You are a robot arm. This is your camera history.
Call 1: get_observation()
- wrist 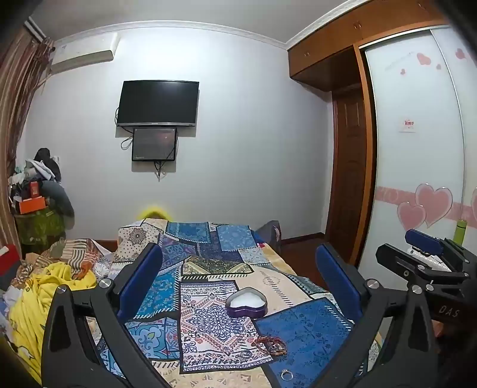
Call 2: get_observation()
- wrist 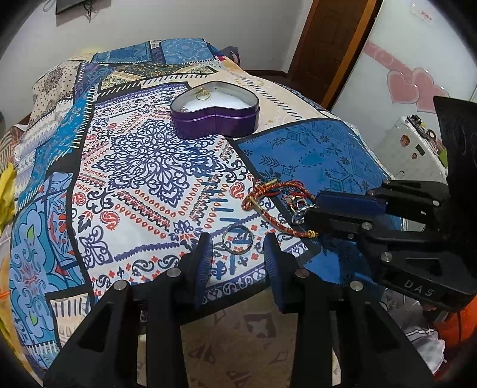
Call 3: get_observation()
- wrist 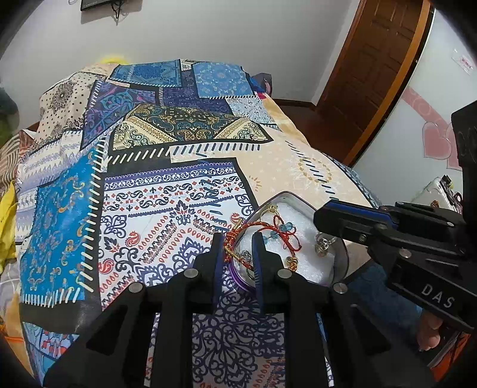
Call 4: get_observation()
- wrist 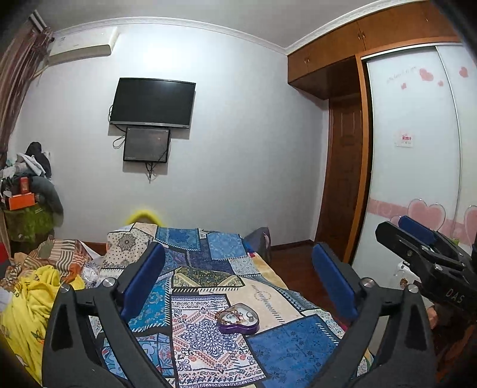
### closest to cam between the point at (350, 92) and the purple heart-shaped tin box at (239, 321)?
The purple heart-shaped tin box at (239, 321) is nearer.

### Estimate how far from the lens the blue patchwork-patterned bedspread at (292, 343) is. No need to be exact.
It's roughly 30 cm from the lens.

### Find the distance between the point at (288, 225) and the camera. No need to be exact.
Close to 221 cm.

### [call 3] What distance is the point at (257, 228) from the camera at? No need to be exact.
I'd say 16 cm.

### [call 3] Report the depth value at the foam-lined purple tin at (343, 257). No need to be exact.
That's 13 cm.

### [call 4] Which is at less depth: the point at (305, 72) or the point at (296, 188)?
It looks like the point at (305, 72) is nearer.

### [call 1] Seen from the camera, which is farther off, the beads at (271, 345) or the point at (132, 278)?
the beads at (271, 345)

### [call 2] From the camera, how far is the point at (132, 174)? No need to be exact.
The point at (132, 174) sits about 15 cm away.

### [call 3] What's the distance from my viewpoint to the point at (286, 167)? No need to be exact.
Roughly 24 cm.

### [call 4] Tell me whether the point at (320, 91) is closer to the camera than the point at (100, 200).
No.

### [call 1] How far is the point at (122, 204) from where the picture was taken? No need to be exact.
Roughly 145 cm from the viewpoint.

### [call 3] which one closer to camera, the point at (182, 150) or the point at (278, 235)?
Pretty sure it's the point at (278, 235).

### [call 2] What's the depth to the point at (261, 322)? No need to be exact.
About 9 cm.

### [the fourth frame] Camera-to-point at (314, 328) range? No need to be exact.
Roughly 34 cm.

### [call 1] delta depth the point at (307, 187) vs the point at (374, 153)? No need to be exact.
About 114 cm further away.

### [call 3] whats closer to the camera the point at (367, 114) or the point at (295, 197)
The point at (295, 197).

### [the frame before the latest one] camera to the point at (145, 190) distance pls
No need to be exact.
That's 18 cm.

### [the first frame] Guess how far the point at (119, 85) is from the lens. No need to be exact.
125 cm or so.

